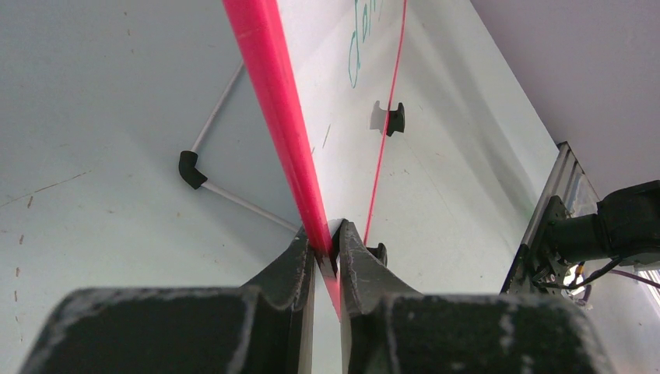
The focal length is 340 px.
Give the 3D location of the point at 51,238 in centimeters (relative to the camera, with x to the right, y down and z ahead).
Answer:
(-14.5, 2.6, 17.1)

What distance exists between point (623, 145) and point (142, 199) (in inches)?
31.99

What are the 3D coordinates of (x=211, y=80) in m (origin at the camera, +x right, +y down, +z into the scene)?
(-0.093, -0.082, 0.256)

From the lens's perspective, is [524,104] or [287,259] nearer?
[287,259]

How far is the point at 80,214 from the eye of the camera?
18.1 cm

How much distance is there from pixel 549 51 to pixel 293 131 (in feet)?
2.46

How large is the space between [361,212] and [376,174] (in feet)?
0.16

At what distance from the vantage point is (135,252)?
191 millimetres

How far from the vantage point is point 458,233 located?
0.38 meters

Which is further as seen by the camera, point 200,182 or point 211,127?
point 211,127

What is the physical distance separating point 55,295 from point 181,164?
9.6 cm

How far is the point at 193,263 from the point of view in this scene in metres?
0.21

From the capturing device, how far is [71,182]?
18.3 centimetres

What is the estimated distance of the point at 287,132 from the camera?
72 mm

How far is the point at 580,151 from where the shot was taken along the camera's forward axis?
692 millimetres

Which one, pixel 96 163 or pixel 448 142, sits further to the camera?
pixel 448 142

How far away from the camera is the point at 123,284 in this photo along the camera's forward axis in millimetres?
182
